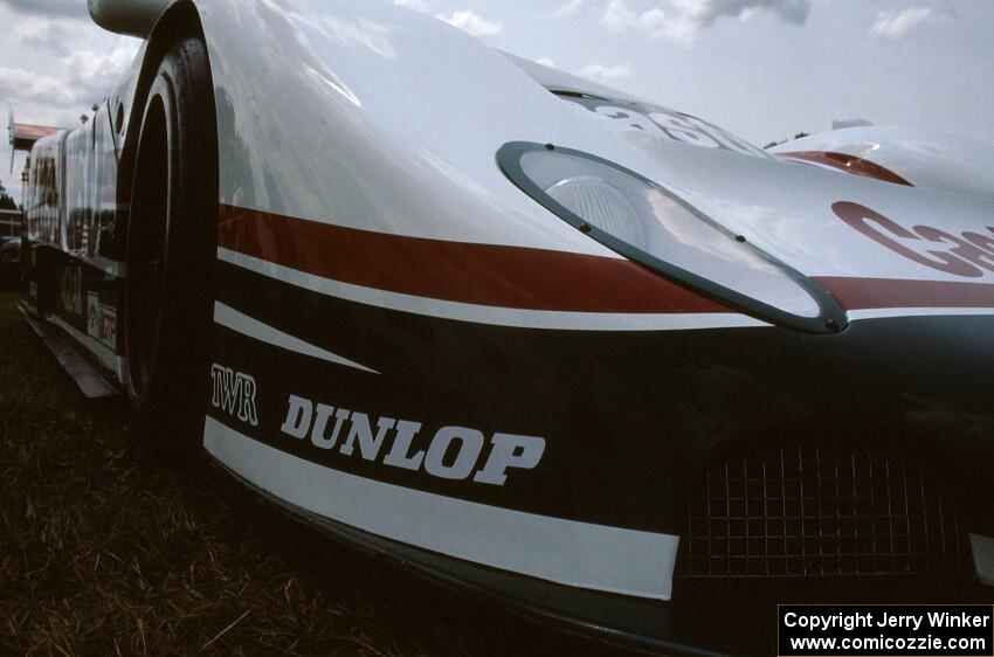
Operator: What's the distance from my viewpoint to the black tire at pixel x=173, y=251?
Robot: 1.91m.
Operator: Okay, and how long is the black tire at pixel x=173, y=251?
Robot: 0.67m.
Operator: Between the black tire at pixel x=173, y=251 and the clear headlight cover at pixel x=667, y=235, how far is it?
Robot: 0.83m.
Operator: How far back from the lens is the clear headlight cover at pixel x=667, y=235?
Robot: 1.52m.
